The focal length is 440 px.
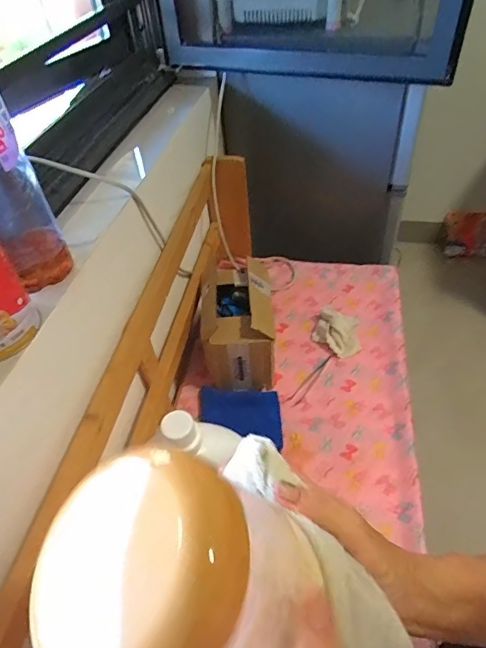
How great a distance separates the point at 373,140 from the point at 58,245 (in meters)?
0.831

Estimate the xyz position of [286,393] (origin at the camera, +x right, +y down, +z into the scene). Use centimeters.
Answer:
(9.3, 14.8, 93.7)

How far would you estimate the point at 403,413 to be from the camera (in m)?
0.882

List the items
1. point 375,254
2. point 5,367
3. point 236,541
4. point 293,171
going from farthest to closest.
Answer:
1. point 375,254
2. point 293,171
3. point 5,367
4. point 236,541

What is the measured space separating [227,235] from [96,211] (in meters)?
0.454

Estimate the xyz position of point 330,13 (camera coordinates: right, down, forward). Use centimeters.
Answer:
(18.8, -66.9, 95.0)

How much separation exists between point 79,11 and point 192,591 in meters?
1.128

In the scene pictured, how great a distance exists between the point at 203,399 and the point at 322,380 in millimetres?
266

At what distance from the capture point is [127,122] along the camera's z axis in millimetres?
1090

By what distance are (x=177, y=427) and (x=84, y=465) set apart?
127mm

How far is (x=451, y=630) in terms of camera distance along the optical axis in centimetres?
29.0

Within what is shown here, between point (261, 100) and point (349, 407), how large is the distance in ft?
2.528

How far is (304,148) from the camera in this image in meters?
1.197

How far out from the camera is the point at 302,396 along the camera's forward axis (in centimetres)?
93.4

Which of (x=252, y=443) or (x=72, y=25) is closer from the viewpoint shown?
(x=252, y=443)

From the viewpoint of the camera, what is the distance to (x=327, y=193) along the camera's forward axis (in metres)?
1.310

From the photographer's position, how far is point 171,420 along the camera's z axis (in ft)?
2.007

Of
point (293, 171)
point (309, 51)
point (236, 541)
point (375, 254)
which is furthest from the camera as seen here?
point (375, 254)

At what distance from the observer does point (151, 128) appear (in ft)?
3.653

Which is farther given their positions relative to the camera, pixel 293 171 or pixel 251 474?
pixel 293 171

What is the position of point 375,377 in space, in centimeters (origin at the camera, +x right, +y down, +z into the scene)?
(28.7, 11.5, 95.3)

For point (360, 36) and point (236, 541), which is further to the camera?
point (360, 36)

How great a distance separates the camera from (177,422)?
0.614m
